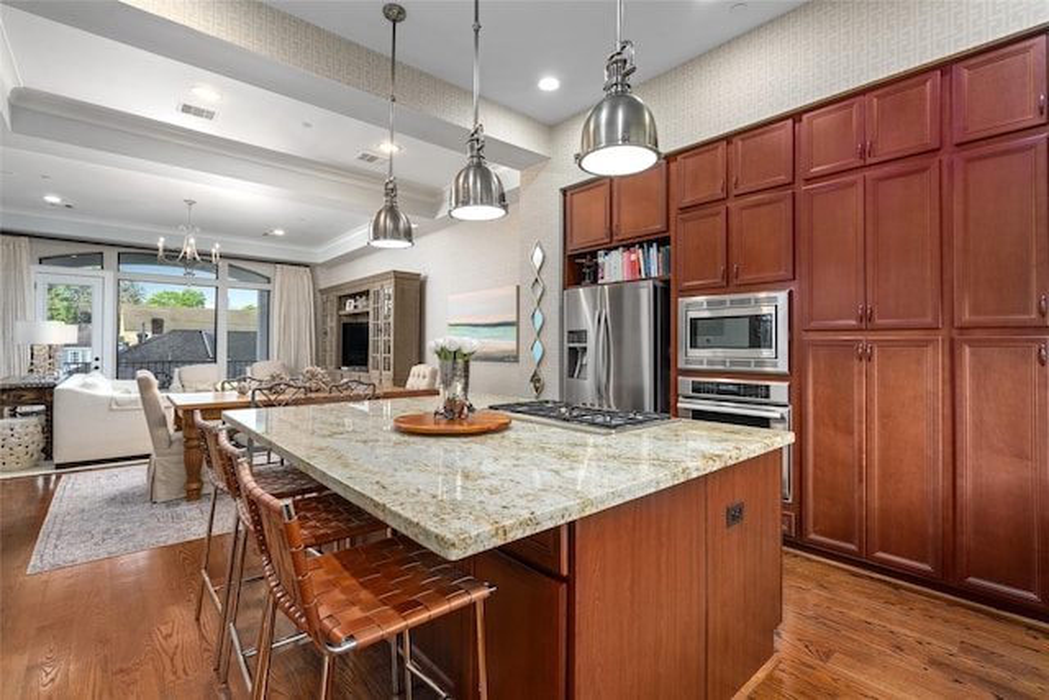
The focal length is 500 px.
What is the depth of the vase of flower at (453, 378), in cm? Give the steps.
Edge pixels: (453, 337), (453, 420)
True size ≈ 33.5 cm
Size in pixels = 420 − 337 = 83 px
Depth = focal length × true size ÷ size in pixels = 500 × 33.5 ÷ 83 = 201.8 cm
